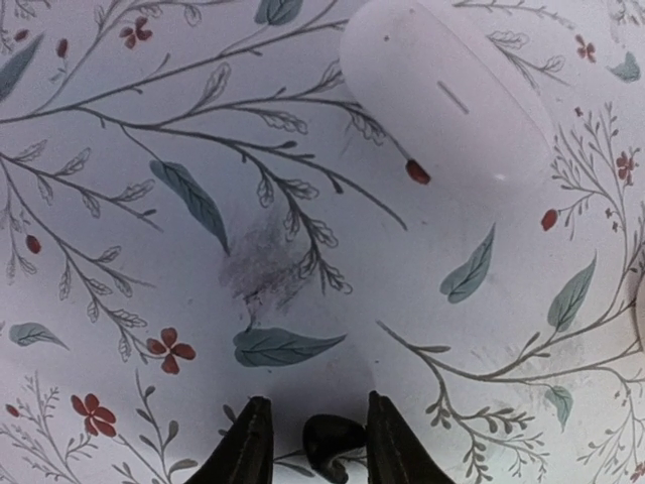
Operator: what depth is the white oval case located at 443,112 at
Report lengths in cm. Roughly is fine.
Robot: 7
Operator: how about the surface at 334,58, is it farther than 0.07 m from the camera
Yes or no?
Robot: Yes.
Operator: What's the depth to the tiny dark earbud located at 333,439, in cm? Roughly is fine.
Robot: 9
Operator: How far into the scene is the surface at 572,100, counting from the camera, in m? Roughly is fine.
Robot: 0.10
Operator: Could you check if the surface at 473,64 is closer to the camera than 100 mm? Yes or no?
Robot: Yes.
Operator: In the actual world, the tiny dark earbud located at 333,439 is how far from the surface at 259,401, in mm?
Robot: 28
